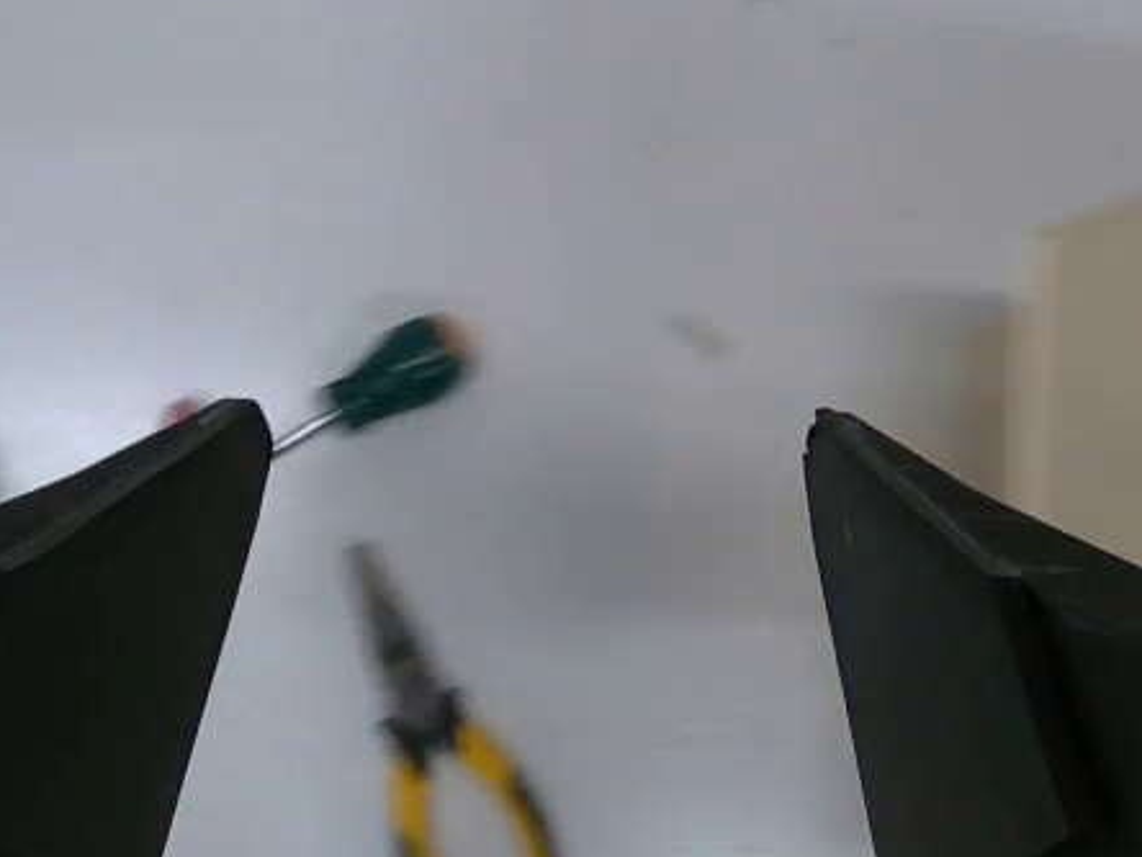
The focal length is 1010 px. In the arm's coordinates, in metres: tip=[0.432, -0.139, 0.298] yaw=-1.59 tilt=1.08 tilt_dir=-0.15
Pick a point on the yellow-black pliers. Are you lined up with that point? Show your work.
Yellow-black pliers: at (428, 724)
Spot straight below the gripper: (397, 476)
Offset right in the image ≈ 0.015 m
Offset up in the image ≈ -0.098 m
Image right, in the arm's axes = (cos(yaw), sin(yaw)) = (cos(-1.59), sin(-1.59)) = (-0.019, -1.000)
Image up, in the arm's axes = (-sin(yaw), cos(yaw)) = (1.000, -0.019)
Move = offset right × image right + offset up × image up = 0.015 × (-0.019, -1.000) + (-0.098) × (1.000, -0.019) = (-0.098, -0.013) m
Target = tip + move = (0.432, -0.139) + (-0.098, -0.013) = (0.334, -0.152) m
Length of the move = √((-0.098)² + (-0.013)²) = 0.099 m
Lined up (within 0.02 m)? 0.099 ≥ 0.02, so no
